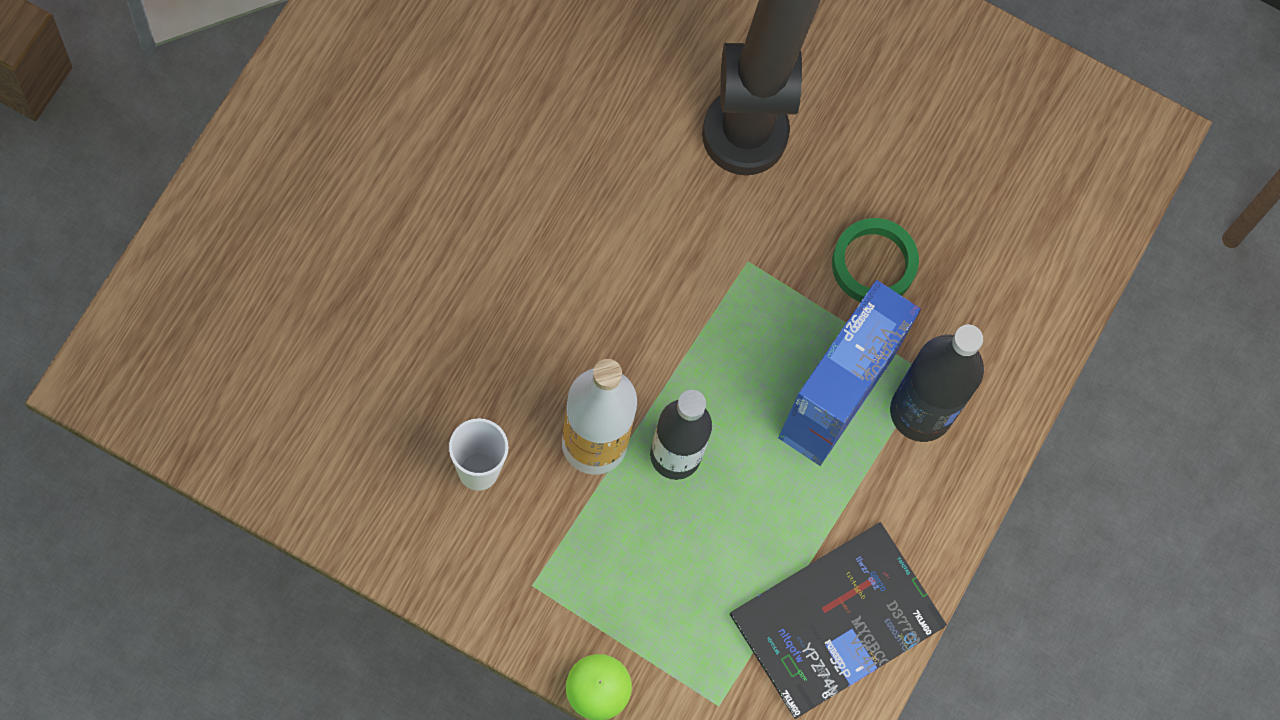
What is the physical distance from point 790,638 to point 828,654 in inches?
1.83

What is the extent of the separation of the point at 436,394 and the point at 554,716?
0.764m

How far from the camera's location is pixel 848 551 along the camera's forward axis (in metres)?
3.012

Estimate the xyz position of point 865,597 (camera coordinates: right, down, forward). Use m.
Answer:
(0.257, 0.271, 2.998)

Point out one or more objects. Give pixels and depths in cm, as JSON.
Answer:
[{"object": "book", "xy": [837, 620], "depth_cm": 298.9}]

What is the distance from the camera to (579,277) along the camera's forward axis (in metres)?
3.099

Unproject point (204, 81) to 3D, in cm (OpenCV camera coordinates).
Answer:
(-64.2, -41.1, 387.5)

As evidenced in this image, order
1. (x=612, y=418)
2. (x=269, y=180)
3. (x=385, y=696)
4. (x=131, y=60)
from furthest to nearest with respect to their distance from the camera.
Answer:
1. (x=131, y=60)
2. (x=385, y=696)
3. (x=269, y=180)
4. (x=612, y=418)

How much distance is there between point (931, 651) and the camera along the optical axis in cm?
300.2

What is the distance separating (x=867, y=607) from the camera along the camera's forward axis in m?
2.995

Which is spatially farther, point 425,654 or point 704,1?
point 425,654

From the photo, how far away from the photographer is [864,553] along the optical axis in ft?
9.882

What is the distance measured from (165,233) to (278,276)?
143mm

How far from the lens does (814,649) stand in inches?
117.24

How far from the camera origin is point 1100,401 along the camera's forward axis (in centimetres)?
382.6

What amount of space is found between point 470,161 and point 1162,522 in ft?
4.094

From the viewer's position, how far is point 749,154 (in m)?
3.117

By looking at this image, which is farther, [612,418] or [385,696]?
[385,696]
